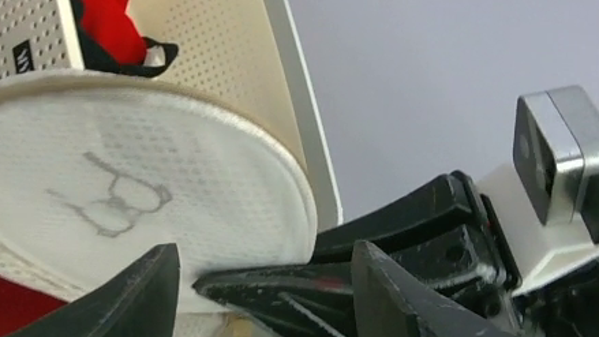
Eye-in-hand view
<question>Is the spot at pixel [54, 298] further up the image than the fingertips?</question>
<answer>no</answer>
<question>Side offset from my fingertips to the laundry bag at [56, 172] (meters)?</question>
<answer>left: 0.080</answer>
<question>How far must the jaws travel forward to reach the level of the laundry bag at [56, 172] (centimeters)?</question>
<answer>5.5</answer>
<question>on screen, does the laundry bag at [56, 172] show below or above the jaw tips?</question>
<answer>above</answer>
